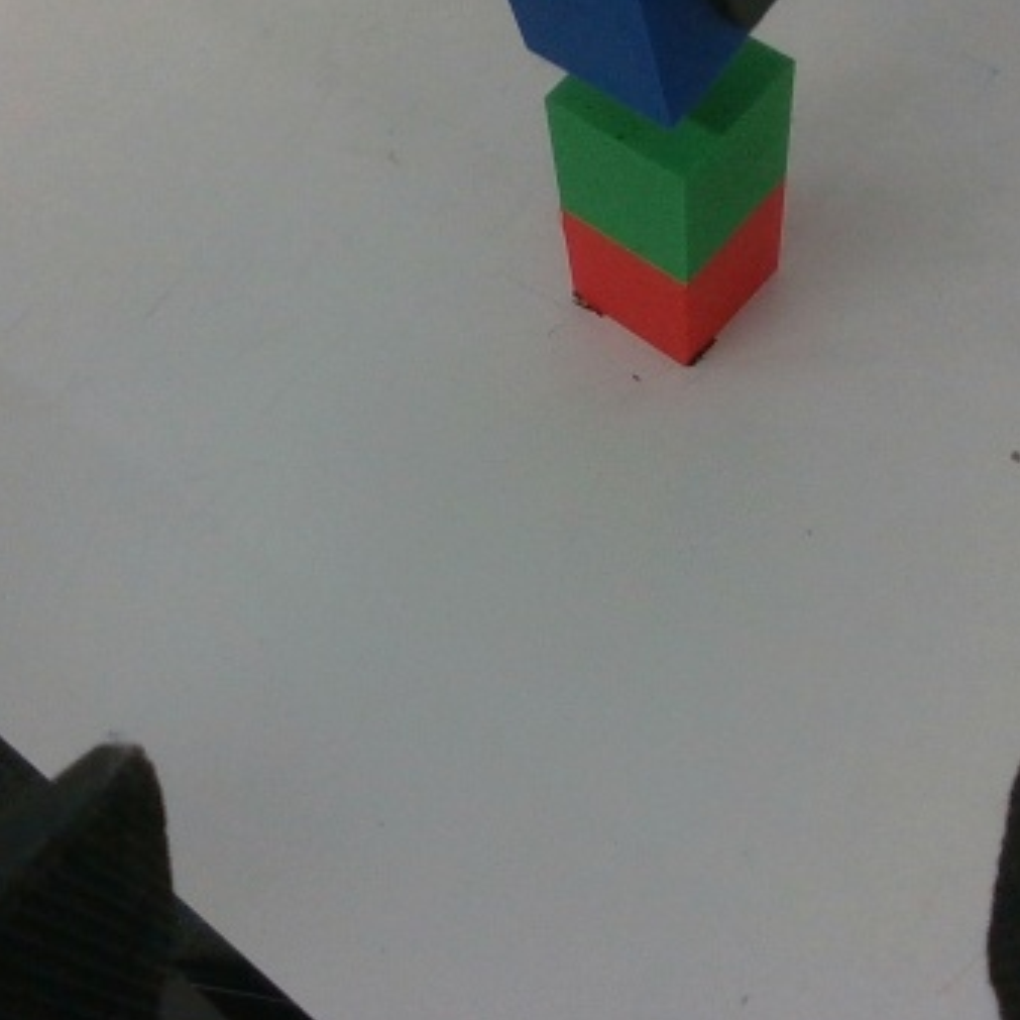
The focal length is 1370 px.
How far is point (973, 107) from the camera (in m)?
0.485
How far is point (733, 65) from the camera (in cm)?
38.1
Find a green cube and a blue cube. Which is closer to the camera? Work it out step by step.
Green cube: at (664, 186), depth ~ 37.8 cm
Blue cube: at (615, 10), depth ~ 31.8 cm
Compare the depths: 31.8 < 37.8
Closer to the camera: blue cube
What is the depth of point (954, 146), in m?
0.479
